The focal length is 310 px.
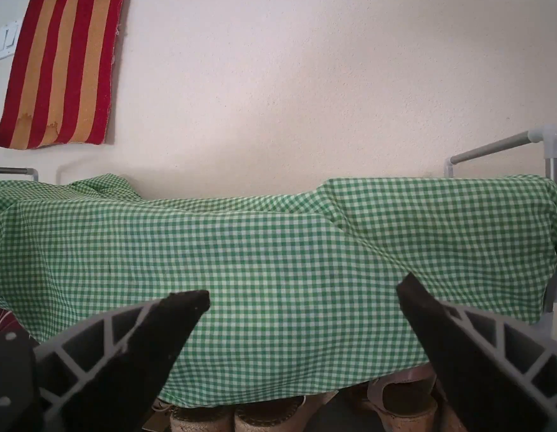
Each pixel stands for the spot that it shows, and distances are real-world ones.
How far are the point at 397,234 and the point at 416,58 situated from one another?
18.48 inches

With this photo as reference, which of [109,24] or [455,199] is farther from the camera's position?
[109,24]

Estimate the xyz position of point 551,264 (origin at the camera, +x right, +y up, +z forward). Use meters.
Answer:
(0.214, -0.039, 0.206)

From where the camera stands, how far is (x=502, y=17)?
0.500 m

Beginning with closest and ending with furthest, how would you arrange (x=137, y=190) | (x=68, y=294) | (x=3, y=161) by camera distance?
(x=68, y=294)
(x=137, y=190)
(x=3, y=161)

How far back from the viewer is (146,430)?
340 mm

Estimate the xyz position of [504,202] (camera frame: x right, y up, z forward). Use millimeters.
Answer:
(173, 10, 213)

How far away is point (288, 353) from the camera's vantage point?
0.763 ft

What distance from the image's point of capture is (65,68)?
26.35 inches

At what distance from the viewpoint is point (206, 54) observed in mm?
608

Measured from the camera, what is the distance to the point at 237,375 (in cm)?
24.0

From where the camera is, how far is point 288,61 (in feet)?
1.897

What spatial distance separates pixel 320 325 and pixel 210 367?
0.095 meters

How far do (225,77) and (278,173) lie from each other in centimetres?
22.1

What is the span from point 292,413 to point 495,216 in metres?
0.265

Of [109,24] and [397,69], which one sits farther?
[109,24]

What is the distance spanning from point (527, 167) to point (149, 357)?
663 mm

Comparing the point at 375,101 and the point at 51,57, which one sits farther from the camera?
the point at 51,57

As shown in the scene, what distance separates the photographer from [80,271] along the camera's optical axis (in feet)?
0.874

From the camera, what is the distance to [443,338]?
0.080 meters

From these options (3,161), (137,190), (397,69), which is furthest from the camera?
(3,161)

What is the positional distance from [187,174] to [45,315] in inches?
15.21

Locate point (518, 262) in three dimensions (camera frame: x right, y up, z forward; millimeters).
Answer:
(184, -36, 209)
